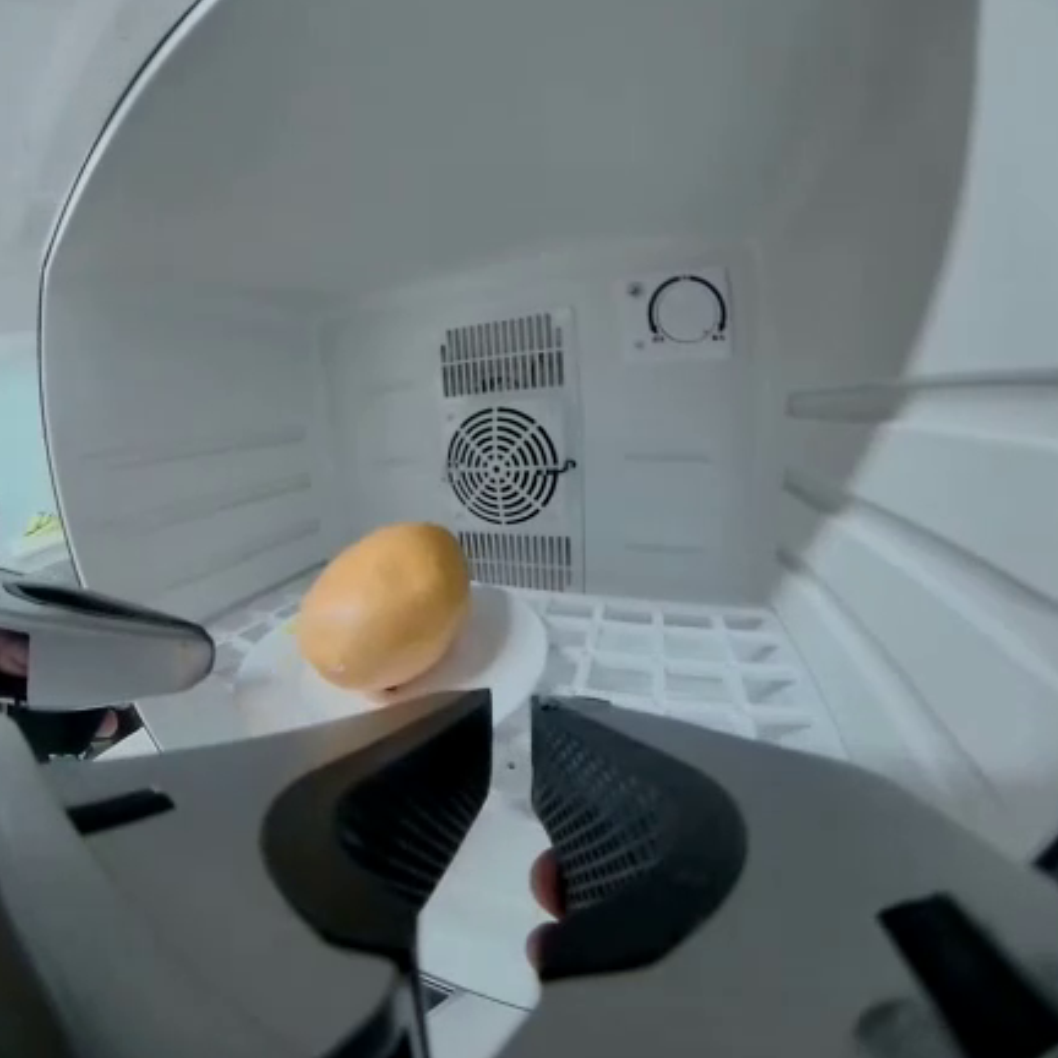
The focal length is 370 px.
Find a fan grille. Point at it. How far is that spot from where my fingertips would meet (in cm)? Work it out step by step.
Where the fingertips would meet: at (487, 681), depth ≈ 10.7 cm
Fan grille: at (508, 461), depth ≈ 23.9 cm
Ahead = object depth - fingertip depth = 23.9 - 10.7 = 13.2 cm
Right of the fingertips ≈ 0.6 cm
Down from the fingertips ≈ -8.4 cm
Distance = √(ahead² + right² + down²) = √(13.2² + 0.6² + (-8.4)²) = 15.7 cm
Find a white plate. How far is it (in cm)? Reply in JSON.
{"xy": [500, 623], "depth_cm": 19.4}
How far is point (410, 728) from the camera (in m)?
0.079
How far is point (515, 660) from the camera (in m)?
0.167
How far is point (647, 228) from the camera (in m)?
0.175
